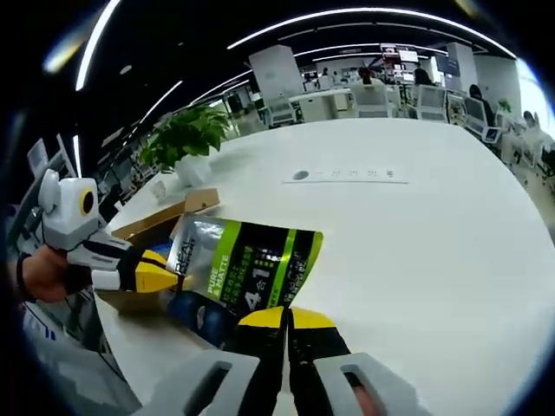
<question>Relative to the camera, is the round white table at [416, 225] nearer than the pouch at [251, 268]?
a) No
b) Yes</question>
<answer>a</answer>
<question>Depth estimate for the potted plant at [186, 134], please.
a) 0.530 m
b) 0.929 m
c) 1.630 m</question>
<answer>a</answer>
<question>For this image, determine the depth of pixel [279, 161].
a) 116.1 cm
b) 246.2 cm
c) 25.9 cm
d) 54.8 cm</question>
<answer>d</answer>
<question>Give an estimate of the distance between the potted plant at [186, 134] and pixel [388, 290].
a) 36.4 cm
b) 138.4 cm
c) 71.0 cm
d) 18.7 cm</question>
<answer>c</answer>
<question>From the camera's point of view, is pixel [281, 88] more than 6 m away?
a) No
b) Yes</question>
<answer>a</answer>
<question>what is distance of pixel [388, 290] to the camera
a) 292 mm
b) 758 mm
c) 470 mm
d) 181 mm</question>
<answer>d</answer>
